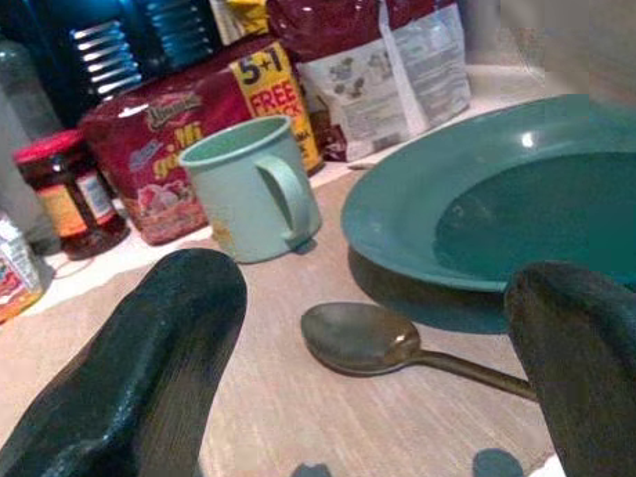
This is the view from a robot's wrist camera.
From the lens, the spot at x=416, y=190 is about 35 centimeters away.
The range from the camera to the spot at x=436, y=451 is 20 centimeters.
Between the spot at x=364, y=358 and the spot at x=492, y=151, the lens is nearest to the spot at x=364, y=358.
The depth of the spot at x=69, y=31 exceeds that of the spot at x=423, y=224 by 26 centimeters.
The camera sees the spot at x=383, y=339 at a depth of 25 centimeters.
